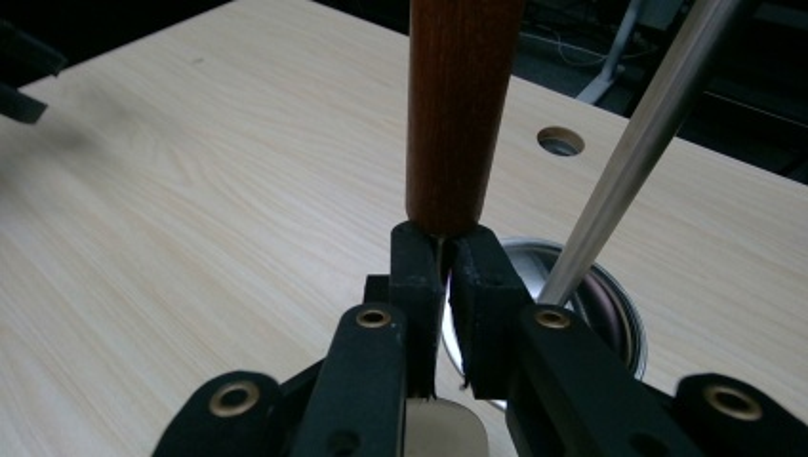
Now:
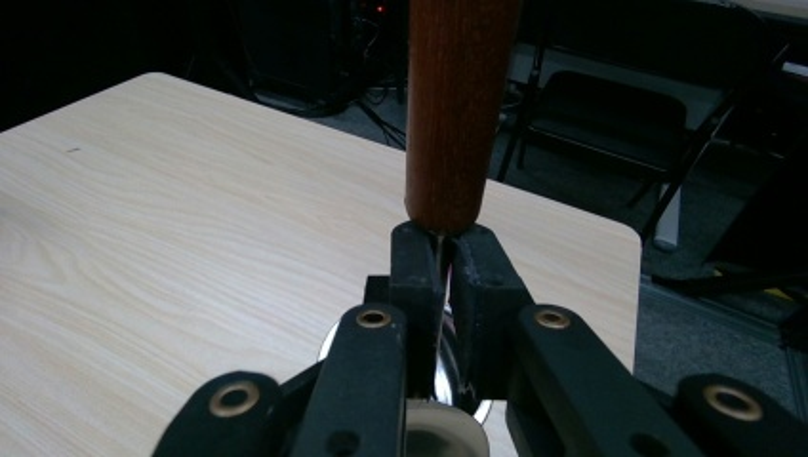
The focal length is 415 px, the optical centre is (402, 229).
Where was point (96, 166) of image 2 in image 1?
[218, 78]
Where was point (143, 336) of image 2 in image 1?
[263, 247]
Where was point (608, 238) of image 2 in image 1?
[795, 205]
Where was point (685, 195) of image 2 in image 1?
out of view
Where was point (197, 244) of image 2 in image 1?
[315, 162]
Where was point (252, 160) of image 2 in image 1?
[370, 82]
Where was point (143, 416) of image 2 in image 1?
[264, 325]
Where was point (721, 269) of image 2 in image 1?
out of view
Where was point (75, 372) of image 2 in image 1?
[201, 273]
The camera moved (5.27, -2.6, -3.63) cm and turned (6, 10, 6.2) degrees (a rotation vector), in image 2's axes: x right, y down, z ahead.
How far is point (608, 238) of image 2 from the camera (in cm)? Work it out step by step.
Same point in image 1: (795, 205)
Lens distortion: small
Without the rotation = (795, 205) rotated by (-6, -10, -6.2) degrees = (673, 216)
Parallax in x = 673 - 608 = 65 px
Pixels from centre = 673 - 402 = 271 px
Depth = (focal length × move right - pixels from centre × move ahead) / parallax = (415 × 5.27 - 271 × (-3.63)) / 65 = (2187.05 - (-983.73)) / 65 = 3170.78 / 65 = 48.8 cm
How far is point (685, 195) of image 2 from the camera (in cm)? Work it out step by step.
Same point in image 1: out of view, so can't triangulate
Depth ≈ 155.6 cm
